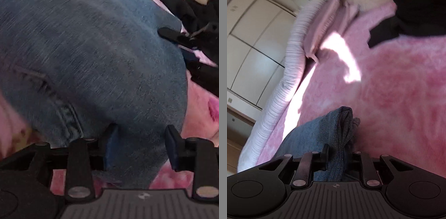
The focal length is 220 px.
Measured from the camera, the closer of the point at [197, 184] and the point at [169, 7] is the point at [197, 184].
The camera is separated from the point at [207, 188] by 6.4 centimeters.
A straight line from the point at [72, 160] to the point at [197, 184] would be 4.8 centimeters long.
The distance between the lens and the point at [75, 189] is 7.0 centimeters.
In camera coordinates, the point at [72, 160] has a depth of 8.7 centimeters.
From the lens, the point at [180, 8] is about 50.0 centimeters away.
